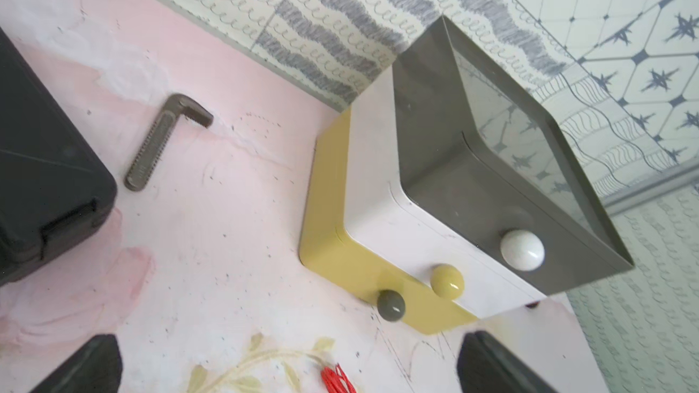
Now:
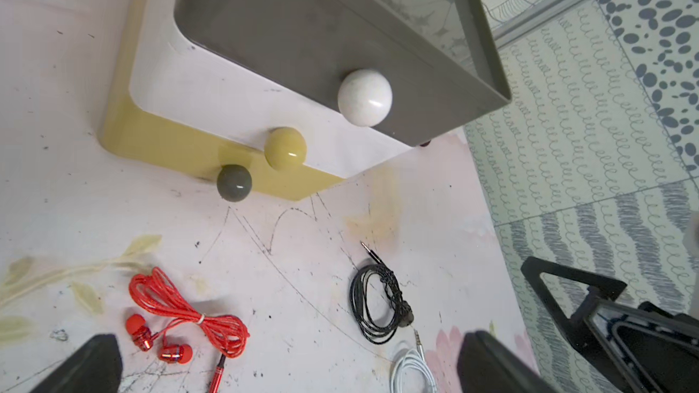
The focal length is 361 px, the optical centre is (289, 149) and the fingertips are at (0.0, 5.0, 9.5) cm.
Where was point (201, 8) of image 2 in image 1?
[422, 182]
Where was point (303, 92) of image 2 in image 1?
[471, 240]
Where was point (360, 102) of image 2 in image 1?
[521, 251]
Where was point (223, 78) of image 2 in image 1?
[419, 224]
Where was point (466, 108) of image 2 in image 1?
[598, 268]
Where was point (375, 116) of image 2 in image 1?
[532, 263]
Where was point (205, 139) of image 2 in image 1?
[381, 266]
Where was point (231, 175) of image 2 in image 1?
[390, 299]
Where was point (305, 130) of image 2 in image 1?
[462, 269]
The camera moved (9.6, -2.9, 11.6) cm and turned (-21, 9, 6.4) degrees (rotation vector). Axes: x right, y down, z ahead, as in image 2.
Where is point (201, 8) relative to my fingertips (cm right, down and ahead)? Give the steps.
In image 1: (422, 182)
Lens distortion: small
With the camera's turn undone = (422, 182) rotated by (21, -9, -6.4) degrees = (360, 36)
Shift in x = 360 - 201 = 159 px
Pixels from centre = 360 - 289 = 71 px
Depth = (focal length * move right - pixels from centre * move ahead) / shift = (361 * 9.6 - 71 * 11.6) / 159 = (3465.6 - 823.6) / 159 = 2642 / 159 = 16.6 cm
Right of the camera: about -4.1 cm
Down from the camera: about -6.1 cm
Offset = (right, down, depth) - fingertips = (-4.1, -6.1, 16.6) - (0.0, 5.0, 9.5) = (-4.1, -11.1, 7.1) cm
Between the fingers? no
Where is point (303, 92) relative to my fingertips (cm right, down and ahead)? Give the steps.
In image 1: (471, 240)
Lens distortion: small
With the camera's turn undone = (471, 240) rotated by (21, -9, -6.4) degrees = (403, 88)
Shift in x = 403 - 303 = 100 px
Pixels from centre = 403 - 289 = 114 px
Depth = (focal length * move right - pixels from centre * move ahead) / shift = (361 * 9.6 - 114 * 11.6) / 100 = (3465.6 - 1322.4) / 100 = 2143.2 / 100 = 21.4 cm
Right of the camera: about 0.8 cm
Down from the camera: about -3.2 cm
Offset = (right, down, depth) - fingertips = (0.8, -3.2, 21.4) - (0.0, 5.0, 9.5) = (0.8, -8.2, 11.9) cm
Between the fingers? no
